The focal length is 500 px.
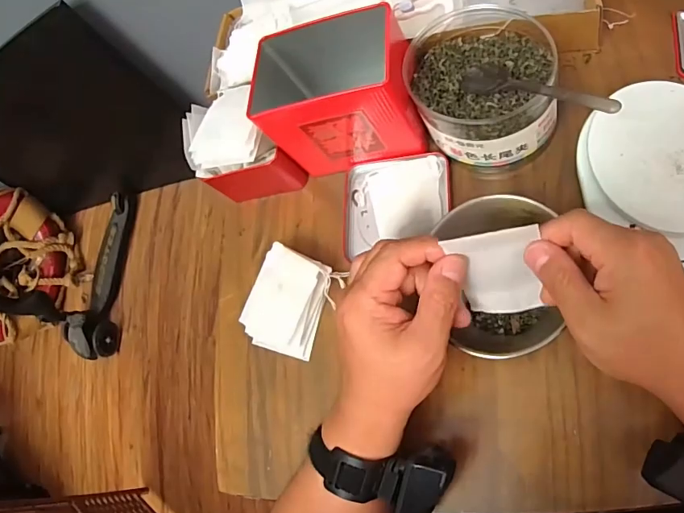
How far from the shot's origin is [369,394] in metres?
0.302

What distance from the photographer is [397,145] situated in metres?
0.425

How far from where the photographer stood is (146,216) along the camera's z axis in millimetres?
1596

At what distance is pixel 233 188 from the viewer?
509 millimetres

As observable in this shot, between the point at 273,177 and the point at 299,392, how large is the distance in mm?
206

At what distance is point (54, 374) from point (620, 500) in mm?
1884

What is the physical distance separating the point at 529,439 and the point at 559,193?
0.204 meters

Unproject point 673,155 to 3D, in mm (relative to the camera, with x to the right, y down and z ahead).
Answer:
(252, -84, 317)

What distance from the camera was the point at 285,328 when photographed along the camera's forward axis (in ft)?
1.384

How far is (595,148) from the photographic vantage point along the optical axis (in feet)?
1.131

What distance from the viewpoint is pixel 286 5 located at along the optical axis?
1.563ft

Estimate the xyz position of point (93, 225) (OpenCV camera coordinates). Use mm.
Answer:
(-970, -131, 1742)

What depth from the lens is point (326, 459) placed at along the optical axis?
0.325m

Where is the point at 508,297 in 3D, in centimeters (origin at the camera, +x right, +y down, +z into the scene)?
(10.8, 2.7, 31.0)

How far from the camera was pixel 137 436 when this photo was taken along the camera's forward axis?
1386 millimetres

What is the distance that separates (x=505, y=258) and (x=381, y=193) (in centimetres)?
16.7
